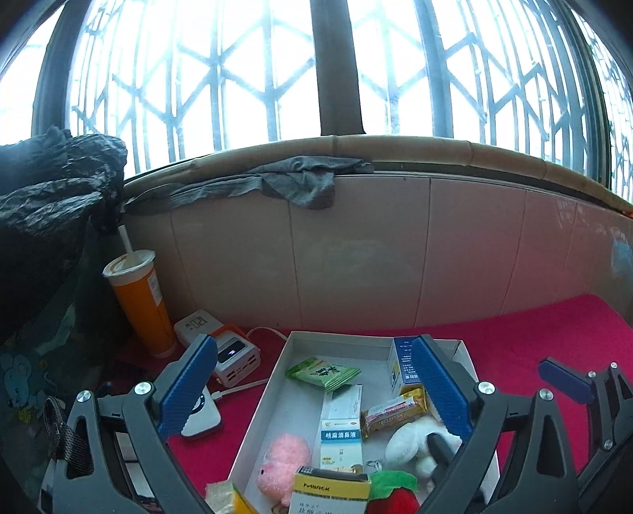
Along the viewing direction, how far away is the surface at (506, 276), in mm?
345
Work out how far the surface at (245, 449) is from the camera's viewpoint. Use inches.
7.2
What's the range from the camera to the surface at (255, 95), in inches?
17.5
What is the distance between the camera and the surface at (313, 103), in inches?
17.4
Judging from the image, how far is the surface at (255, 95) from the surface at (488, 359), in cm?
69.4
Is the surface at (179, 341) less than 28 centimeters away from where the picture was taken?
no
